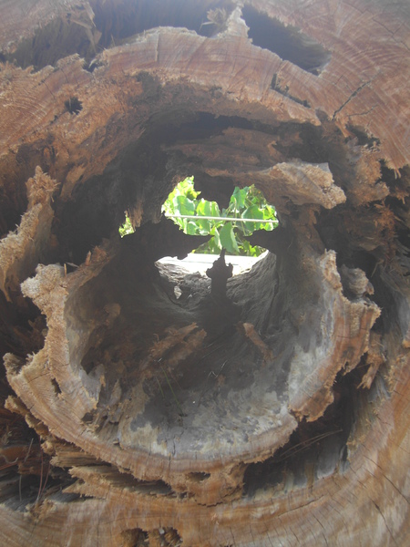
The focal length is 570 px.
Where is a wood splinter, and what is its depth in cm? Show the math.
Position in the image: (220, 276)
Endpoints: (217, 297), (222, 249)
Apparent size = sqrt((222 - 217)^2 + (297 - 249)^2) = 48 px
Real size ≈ 12.0 cm
Distance = focal length * real size / apparent size = 570 * 12.0 / 48 = 142.5 cm
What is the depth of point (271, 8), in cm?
100.0
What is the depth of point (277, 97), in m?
1.003
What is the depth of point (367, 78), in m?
1.001
